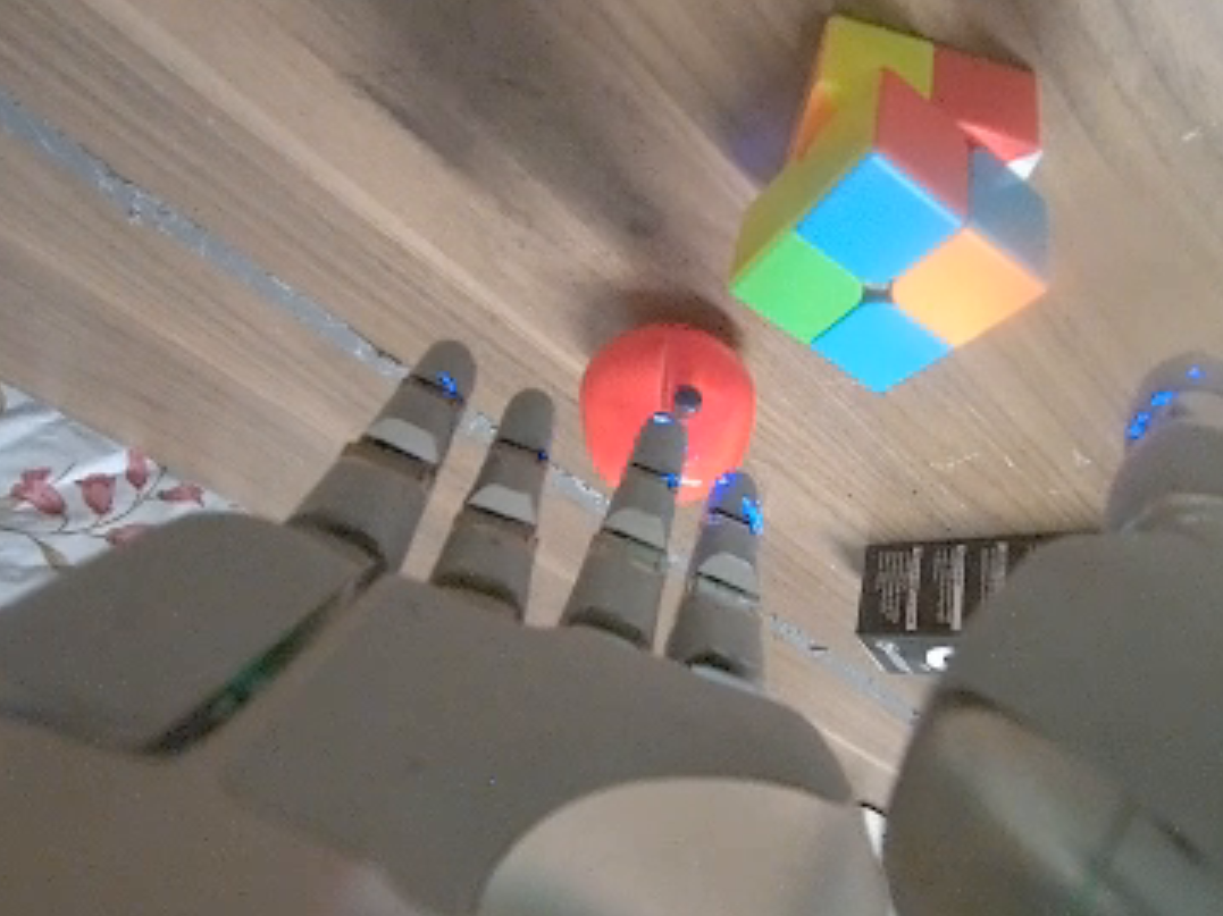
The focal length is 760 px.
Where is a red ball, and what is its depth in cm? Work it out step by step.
Pixel: (666, 369)
Opposite edges: (584, 388), (750, 428)
Size in the image = sqrt((750 - 584)^2 + (428 - 388)^2) = 171 px
Actual size ≈ 5.5 cm
Depth = focal length * actual size / size in the image = 760 * 5.5 / 171 = 24.4 cm
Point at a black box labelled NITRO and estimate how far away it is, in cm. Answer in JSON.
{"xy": [928, 577], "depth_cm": 33.4}
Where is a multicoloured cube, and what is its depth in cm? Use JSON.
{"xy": [890, 243], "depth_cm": 15.4}
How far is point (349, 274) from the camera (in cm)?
28.6
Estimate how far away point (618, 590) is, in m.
0.113
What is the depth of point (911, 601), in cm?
33.3
